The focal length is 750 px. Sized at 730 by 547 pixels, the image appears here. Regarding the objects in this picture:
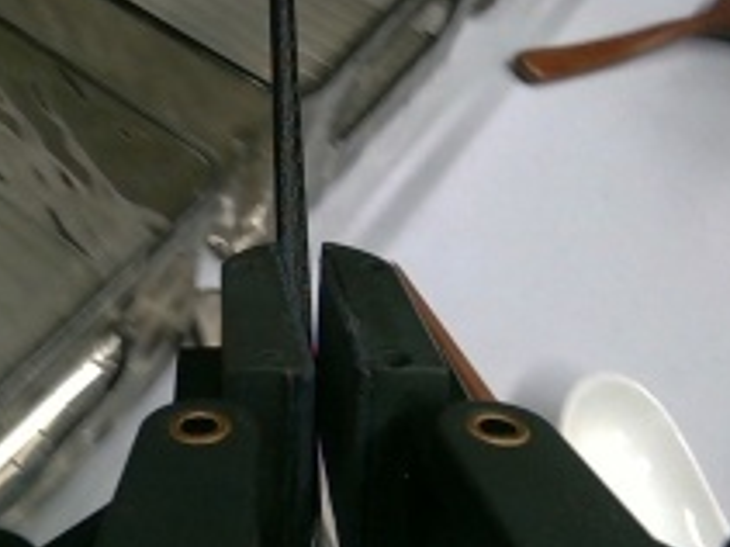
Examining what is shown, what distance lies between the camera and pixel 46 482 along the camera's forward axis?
17.5cm

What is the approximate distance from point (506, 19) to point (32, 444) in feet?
0.927

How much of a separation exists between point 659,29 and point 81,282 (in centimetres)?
28.0

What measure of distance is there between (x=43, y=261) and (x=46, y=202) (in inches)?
0.72

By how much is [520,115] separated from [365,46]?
5.31 inches

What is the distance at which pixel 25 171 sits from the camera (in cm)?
20.5

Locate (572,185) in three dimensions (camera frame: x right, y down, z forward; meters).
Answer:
(0.076, -0.034, 0.301)

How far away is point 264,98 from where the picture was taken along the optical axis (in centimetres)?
17.5

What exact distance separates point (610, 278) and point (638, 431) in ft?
0.219

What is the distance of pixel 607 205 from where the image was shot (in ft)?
0.982

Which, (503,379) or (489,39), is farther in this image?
(489,39)

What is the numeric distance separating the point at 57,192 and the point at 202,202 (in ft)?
0.244

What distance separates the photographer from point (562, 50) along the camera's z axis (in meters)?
0.335

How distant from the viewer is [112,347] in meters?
0.155

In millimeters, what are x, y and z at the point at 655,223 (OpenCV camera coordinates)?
(106, -19, 301)

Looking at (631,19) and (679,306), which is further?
(631,19)

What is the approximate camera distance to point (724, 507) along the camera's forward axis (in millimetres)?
242

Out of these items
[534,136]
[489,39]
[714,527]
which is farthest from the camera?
[489,39]

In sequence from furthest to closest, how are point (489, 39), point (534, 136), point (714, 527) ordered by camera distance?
1. point (489, 39)
2. point (534, 136)
3. point (714, 527)

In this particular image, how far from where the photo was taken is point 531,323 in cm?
25.9

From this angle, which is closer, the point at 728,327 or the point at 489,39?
the point at 728,327

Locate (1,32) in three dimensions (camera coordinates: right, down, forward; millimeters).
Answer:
(-87, -58, 167)

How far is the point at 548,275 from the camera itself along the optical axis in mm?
272
